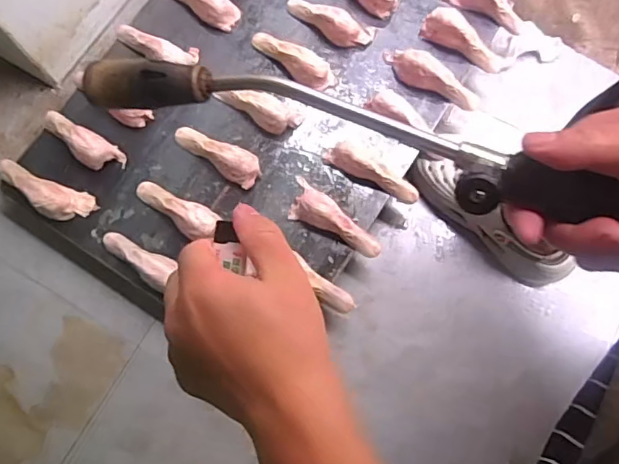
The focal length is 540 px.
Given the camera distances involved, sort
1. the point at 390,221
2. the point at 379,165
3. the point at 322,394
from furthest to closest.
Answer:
1. the point at 390,221
2. the point at 379,165
3. the point at 322,394

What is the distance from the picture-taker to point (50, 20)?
84.4 cm

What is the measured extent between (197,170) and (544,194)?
59.2cm

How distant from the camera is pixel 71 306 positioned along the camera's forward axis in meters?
0.79

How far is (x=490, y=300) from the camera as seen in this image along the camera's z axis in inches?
31.49

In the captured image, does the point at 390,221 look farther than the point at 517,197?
Yes

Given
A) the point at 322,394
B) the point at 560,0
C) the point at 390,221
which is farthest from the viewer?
the point at 560,0

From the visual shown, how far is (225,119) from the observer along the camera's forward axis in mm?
802

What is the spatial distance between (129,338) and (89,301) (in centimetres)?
8.3

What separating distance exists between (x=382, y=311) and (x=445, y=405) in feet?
0.52

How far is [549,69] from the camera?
0.89m

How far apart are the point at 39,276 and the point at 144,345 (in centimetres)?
19.0

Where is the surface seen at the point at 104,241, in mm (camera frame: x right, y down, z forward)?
(-288, 14, 754)

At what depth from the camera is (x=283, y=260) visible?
292mm

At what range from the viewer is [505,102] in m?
0.90

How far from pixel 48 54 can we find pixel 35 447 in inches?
23.38

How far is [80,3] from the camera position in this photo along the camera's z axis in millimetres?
870

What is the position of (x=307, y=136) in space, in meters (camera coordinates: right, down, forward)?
(-0.003, -0.141, 0.795)

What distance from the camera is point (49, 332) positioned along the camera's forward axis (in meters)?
0.78

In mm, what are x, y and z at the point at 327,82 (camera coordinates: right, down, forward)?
(27, -222, 798)

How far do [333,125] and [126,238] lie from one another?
340 millimetres

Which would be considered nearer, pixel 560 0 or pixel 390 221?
pixel 390 221

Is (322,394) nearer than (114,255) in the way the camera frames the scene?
Yes
